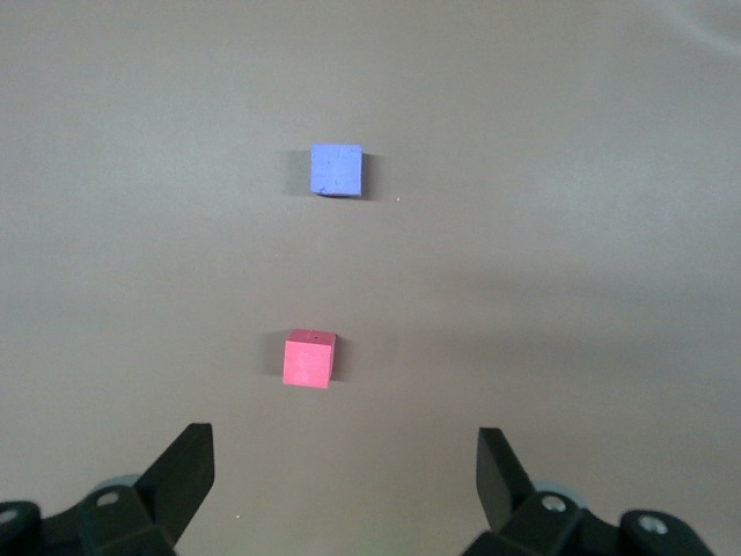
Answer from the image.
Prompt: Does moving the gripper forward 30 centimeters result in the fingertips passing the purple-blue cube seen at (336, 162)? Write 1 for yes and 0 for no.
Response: 0

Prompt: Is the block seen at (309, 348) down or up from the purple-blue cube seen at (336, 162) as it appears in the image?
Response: down

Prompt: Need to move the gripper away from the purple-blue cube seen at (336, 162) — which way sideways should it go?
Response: right

